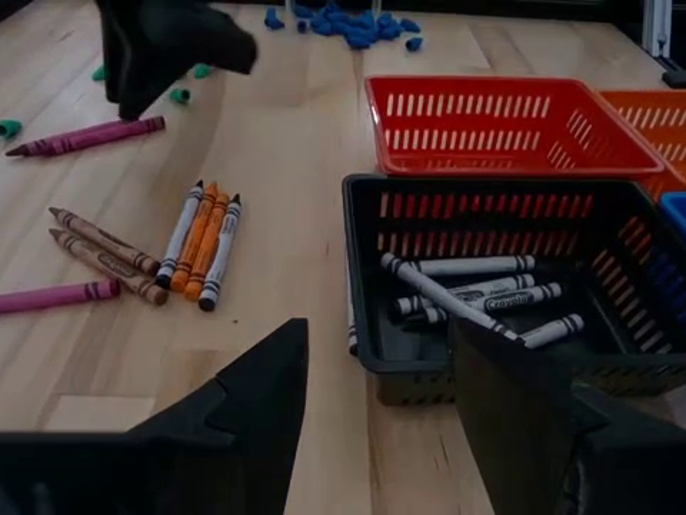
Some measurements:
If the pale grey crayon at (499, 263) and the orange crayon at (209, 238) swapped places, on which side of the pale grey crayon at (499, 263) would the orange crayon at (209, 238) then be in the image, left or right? right
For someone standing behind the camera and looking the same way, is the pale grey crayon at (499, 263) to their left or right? right
